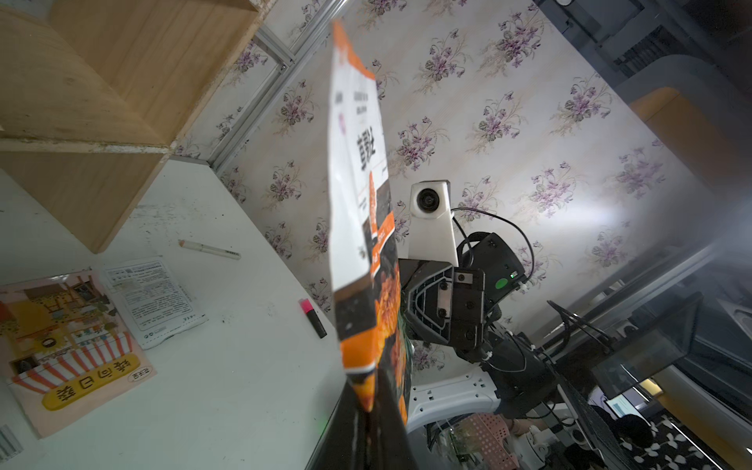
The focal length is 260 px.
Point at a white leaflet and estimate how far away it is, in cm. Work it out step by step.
Location: (154, 301)
Opposite edges: (131, 261), (174, 334)
Apparent size = √((174 − 131)² + (334 − 261)²) = 85 px
Actual size ≈ 13.9 cm
Distance = focal length × actual size / apparent size = 260 × 13.9 / 85 = 42.5 cm
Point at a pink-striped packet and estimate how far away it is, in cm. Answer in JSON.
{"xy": [68, 346], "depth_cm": 31.7}
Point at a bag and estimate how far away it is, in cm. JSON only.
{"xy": [358, 203], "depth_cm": 7.5}
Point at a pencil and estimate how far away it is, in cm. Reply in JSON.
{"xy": [209, 248], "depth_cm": 58.1}
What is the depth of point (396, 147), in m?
0.78
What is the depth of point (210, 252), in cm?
58.3
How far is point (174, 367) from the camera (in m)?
0.39
